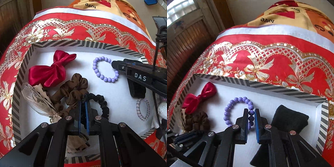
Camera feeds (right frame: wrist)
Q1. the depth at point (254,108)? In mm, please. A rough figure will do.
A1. 139

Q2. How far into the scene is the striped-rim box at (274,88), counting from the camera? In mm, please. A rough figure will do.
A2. 125

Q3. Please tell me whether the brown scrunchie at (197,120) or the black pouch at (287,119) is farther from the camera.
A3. brown scrunchie

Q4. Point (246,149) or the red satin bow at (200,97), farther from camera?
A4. red satin bow at (200,97)

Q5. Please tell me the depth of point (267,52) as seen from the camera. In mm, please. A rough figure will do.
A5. 192

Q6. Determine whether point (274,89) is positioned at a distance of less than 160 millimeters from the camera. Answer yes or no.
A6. Yes.

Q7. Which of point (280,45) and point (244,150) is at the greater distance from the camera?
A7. point (280,45)

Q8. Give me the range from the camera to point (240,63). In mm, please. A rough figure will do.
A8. 215

